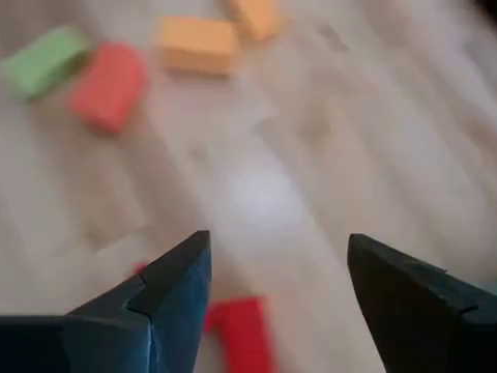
Whats the length of the red block at [107, 94] Answer: ~2.5 inches
